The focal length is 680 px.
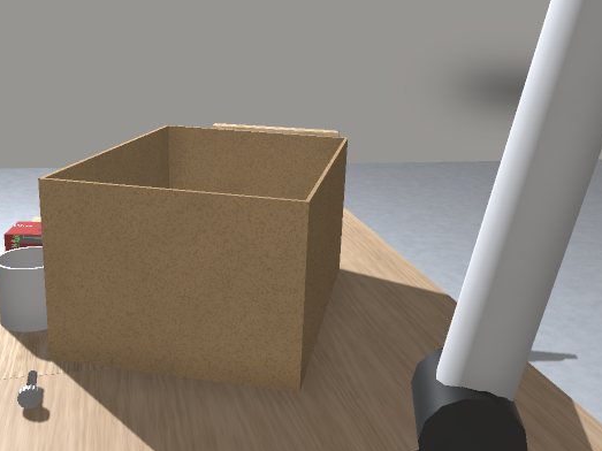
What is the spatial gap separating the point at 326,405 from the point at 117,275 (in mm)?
270

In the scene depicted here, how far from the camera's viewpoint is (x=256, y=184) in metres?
1.110

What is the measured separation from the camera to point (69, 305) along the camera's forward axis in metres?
0.772

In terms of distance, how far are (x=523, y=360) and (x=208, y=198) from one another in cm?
35.2

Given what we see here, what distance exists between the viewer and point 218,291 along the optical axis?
28.96 inches

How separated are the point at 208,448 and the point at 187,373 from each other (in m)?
0.134

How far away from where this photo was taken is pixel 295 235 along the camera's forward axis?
70.2cm

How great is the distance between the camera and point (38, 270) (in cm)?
84.3

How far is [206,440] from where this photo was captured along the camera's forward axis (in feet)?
2.181

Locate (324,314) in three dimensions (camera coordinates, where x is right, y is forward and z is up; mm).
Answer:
(32, 945, -124)

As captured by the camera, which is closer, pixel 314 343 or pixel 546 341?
pixel 314 343

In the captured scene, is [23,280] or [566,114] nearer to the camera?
[566,114]

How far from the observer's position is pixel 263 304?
2.398 feet

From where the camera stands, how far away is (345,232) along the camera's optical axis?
51.93 inches

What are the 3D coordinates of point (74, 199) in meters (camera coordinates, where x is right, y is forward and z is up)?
(-0.248, 0.733, 0.028)

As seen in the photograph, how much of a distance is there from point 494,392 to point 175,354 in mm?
385

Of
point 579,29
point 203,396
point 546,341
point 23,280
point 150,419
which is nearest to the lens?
point 579,29
